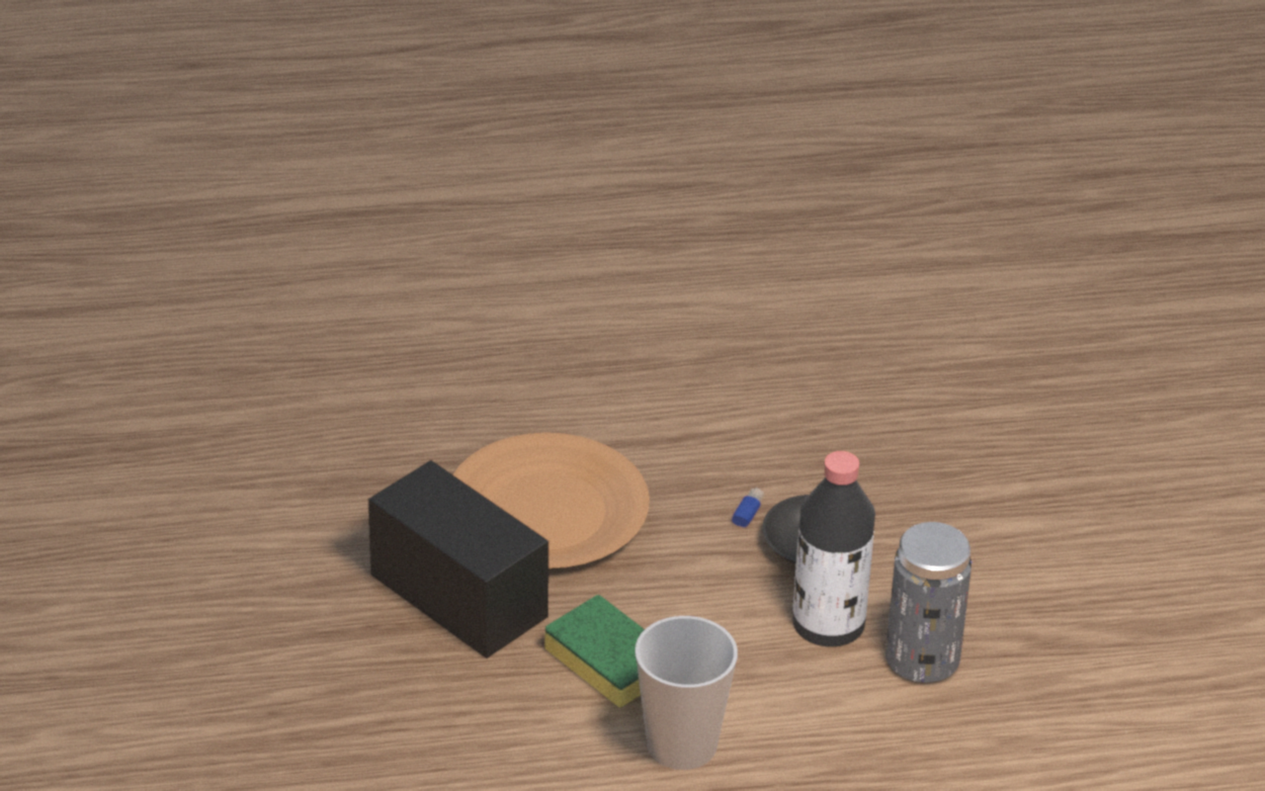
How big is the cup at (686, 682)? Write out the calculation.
Real span ≈ 13.3 cm
Endpoints: (686, 616), (686, 768)
Span in pixels = 768 - 616 = 152 px
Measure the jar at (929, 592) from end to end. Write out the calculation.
Real span ≈ 15.0 cm
Endpoints: (921, 681), (937, 522)
Span in pixels = √((937 - 921)² + (681 - 522)²) = 160 px
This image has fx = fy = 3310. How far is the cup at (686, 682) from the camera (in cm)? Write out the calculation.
Depth = focal length · real span / span in pixels = 3310 · 13.3 / 152 = 289.6 cm
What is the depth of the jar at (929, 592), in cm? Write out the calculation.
Depth = focal length · real span / span in pixels = 3310 · 15.0 / 160 = 310.3 cm
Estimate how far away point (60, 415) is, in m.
3.226
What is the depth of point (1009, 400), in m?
3.276
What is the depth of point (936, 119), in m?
3.648
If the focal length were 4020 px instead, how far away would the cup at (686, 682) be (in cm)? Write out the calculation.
Depth = focal length · real span / span in pixels = 4020 · 13.3 / 152 = 351.8 cm
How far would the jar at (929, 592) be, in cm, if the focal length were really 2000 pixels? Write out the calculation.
Depth = focal length · real span / span in pixels = 2000 · 15.0 / 160 = 187.5 cm
